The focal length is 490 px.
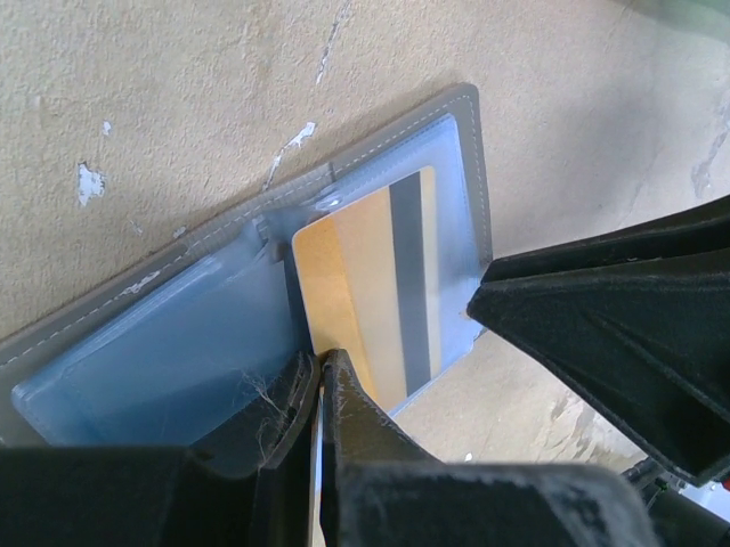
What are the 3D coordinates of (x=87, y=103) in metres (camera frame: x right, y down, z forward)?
(-0.057, -0.035, 0.098)

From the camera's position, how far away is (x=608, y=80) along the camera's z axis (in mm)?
212

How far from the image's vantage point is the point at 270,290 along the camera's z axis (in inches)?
5.37

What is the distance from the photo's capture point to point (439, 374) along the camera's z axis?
20.0 cm

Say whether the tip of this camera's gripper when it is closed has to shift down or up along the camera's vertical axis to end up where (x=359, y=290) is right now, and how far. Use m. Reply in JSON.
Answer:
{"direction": "up", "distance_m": 0.021}

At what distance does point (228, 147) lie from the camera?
0.119 m

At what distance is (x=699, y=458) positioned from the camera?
137mm

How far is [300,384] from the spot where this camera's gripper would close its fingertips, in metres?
0.039

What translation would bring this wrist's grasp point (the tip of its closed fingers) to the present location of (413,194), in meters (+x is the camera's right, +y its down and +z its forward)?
(0.028, -0.052, 0.009)

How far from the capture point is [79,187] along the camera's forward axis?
10.1cm

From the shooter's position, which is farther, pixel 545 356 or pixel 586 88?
pixel 586 88

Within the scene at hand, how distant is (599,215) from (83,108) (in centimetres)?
22.7

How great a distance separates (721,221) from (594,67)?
9.5 centimetres

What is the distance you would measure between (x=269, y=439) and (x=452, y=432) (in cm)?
16.4

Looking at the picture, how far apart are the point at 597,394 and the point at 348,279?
83mm

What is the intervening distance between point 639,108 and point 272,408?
230 millimetres

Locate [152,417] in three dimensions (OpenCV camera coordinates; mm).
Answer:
(-56, 38, 125)

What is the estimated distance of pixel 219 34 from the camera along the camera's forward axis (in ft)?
0.359

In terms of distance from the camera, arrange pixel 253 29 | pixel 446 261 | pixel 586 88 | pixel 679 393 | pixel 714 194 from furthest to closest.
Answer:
pixel 714 194 → pixel 586 88 → pixel 446 261 → pixel 679 393 → pixel 253 29

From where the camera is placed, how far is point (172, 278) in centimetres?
11.9

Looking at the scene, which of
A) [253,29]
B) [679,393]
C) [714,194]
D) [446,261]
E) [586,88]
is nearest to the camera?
[253,29]

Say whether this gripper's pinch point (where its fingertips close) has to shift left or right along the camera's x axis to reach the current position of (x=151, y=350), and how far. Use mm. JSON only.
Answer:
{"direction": "left", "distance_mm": 40}

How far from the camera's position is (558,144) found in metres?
0.204

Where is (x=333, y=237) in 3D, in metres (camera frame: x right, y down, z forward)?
(-0.009, -0.010, 0.141)

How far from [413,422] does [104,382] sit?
0.128m

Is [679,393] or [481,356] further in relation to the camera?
[481,356]
